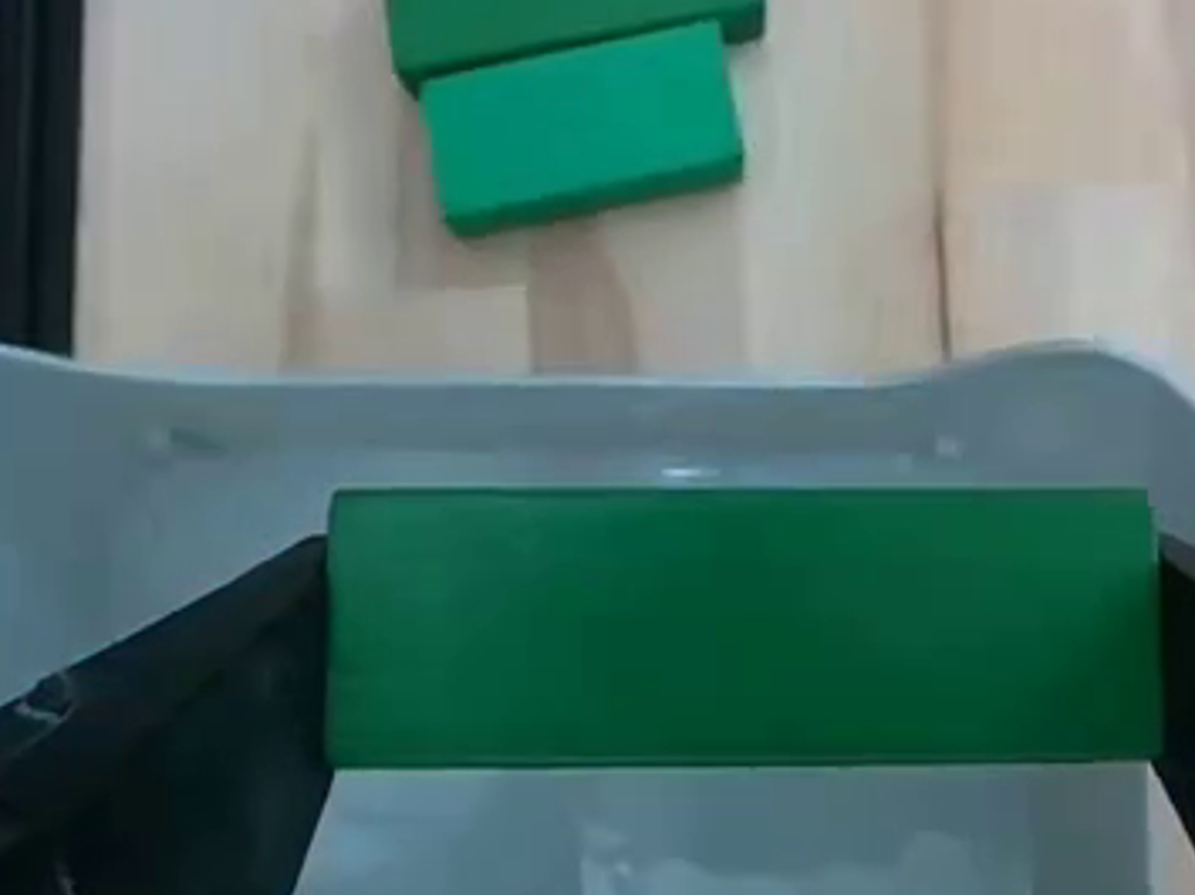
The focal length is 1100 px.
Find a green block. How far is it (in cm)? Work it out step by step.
Pixel: (656, 626)
Edges: (332, 628), (1156, 628)
Apparent span = 1156 - 332 = 824 px
True span ~ 7.2 cm
Distance = focal length * true span / apparent span = 1100 * 7.2 / 824 = 9.6 cm
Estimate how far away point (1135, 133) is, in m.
0.219
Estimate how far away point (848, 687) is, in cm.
9.2
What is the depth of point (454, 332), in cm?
22.5
